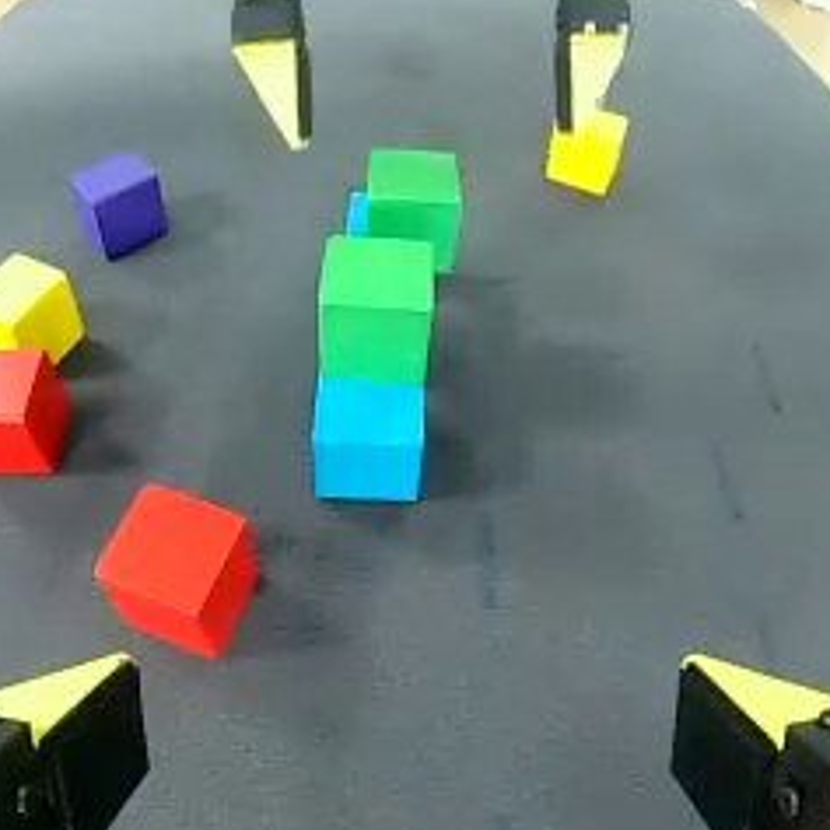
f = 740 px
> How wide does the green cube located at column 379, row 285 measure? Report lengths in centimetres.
My estimate is 2.9 cm.
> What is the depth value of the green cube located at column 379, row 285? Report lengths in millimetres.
Around 192 mm.
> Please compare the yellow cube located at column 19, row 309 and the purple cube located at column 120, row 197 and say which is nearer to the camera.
I'd say the yellow cube.
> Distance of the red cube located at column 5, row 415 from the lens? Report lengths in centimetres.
Estimated at 19.1 cm.
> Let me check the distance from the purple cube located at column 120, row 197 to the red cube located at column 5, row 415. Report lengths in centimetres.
Roughly 11.5 cm.
